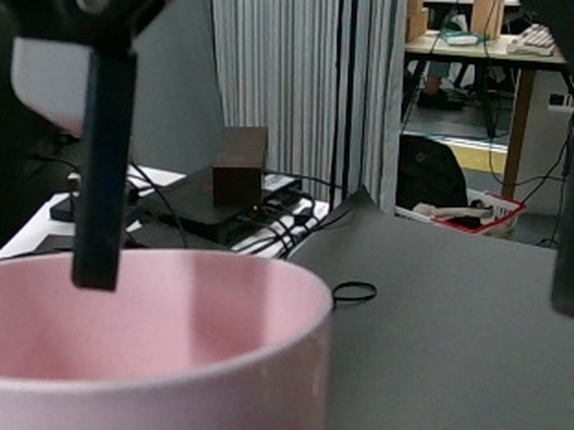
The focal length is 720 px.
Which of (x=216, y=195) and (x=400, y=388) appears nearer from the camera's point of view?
(x=400, y=388)

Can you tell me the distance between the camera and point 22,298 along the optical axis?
0.435ft

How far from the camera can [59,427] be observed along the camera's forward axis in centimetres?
7.9

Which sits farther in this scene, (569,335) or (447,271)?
(447,271)

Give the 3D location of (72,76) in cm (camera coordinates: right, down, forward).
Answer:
(-3.7, -2.4, 11.9)

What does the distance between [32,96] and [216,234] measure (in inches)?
39.97

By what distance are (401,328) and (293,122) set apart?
68.40 inches

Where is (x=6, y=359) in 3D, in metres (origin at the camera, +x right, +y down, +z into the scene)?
(-0.053, 0.028, 0.130)

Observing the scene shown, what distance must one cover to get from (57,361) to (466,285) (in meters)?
0.978

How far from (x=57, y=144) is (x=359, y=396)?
1.736ft

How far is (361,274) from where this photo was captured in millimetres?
1093

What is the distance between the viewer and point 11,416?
0.258 feet

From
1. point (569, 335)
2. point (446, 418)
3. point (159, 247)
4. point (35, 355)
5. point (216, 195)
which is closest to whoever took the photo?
point (35, 355)

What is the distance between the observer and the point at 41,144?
927 millimetres

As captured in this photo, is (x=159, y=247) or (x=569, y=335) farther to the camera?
(x=159, y=247)

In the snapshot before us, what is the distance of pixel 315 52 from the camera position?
2.480 m

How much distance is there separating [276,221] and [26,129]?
48.0 centimetres

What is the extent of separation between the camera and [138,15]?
116 millimetres

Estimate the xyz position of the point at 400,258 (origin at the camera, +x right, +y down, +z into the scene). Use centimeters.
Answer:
(17.1, 6.7, 114.2)

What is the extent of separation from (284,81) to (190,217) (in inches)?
59.33

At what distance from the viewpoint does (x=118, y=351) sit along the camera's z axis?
0.143 m

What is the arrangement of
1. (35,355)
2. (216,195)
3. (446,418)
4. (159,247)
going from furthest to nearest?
(216,195)
(159,247)
(446,418)
(35,355)

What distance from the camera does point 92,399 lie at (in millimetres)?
79
